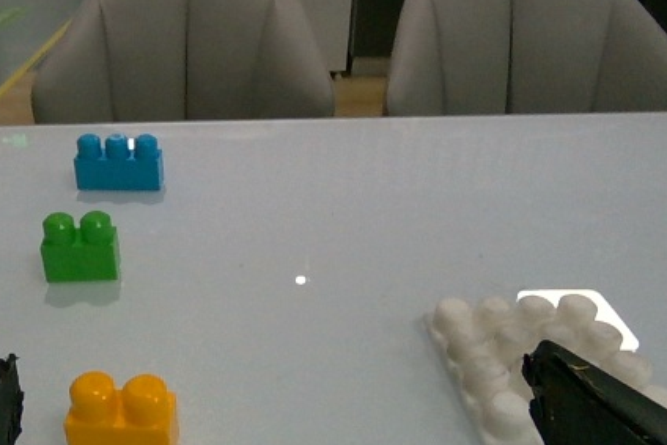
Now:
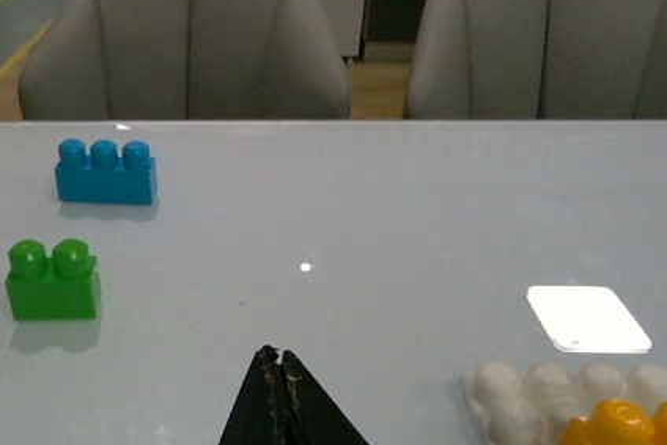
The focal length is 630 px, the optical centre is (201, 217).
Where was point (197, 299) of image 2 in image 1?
[203, 263]
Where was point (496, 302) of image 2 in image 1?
[459, 260]
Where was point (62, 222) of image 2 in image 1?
[81, 206]
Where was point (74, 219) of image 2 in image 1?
[92, 203]
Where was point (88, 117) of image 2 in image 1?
[97, 120]
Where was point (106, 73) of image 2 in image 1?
[110, 82]
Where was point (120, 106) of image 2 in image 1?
[124, 111]
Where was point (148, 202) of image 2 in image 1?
[157, 187]
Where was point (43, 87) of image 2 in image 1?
[54, 95]
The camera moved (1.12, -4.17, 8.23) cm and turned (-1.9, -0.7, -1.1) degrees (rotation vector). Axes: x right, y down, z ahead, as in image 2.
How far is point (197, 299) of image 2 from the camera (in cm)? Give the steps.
Match in image 1: (203, 263)
Lens distortion: small
Without the rotation = (203, 263) rotated by (1.9, 0.7, 1.1) degrees = (210, 242)
Parallax in y = 242 - 299 = -57 px
Pixels from centre = 242 - 217 = 25 px
Depth = (focal length · move down - pixels from centre · move ahead) / parallax = (630 · (-4.17) - 25 · 8.23) / (-57) = (-2627.1 - 205.75) / (-57) = -2832.85 / (-57) = 49.7 cm
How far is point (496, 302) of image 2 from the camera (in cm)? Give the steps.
Match in image 1: (459, 260)
Lens distortion: small
Without the rotation = (459, 260) rotated by (1.9, 0.7, 1.1) degrees = (467, 244)
Parallax in y = 244 - 302 = -58 px
Pixels from centre = 244 - 217 = 27 px
Depth = (focal length · move down - pixels from centre · move ahead) / parallax = (630 · (-4.17) - 27 · 8.23) / (-58) = (-2627.1 - 222.21) / (-58) = -2849.31 / (-58) = 49.1 cm
